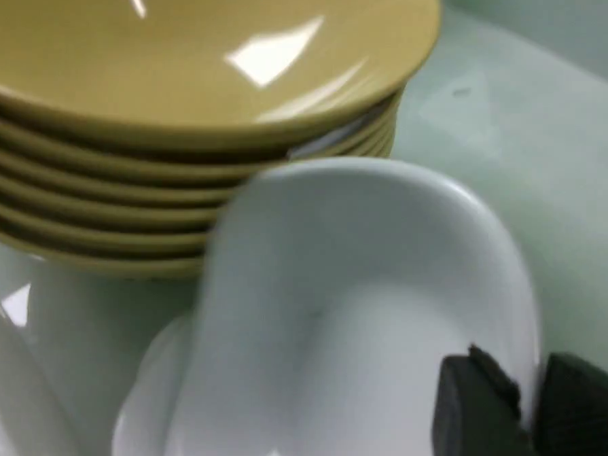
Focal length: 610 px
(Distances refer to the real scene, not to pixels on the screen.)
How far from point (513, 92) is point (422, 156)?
12.3 cm
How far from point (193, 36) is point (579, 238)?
26.8 cm
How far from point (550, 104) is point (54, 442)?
43.2 cm
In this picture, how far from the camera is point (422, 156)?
44.9 cm
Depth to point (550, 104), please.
50.4 cm
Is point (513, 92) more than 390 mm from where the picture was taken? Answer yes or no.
yes
